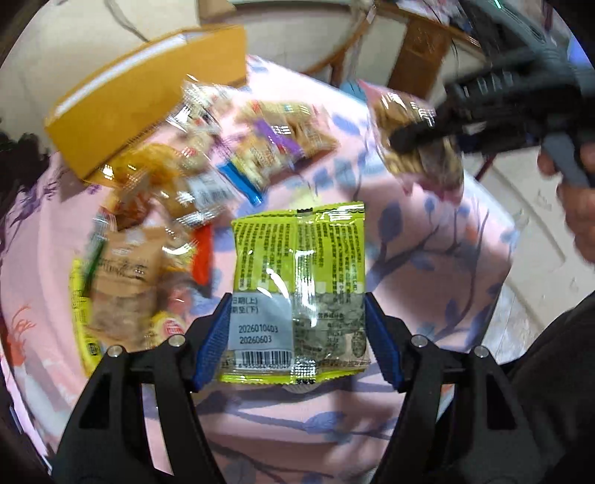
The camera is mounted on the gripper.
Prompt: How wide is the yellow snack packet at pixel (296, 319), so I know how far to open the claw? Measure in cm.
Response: 6.5

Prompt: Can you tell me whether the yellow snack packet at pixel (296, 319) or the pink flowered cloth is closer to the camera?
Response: yellow snack packet

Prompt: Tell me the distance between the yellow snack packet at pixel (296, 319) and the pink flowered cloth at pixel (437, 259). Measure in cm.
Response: 16.5

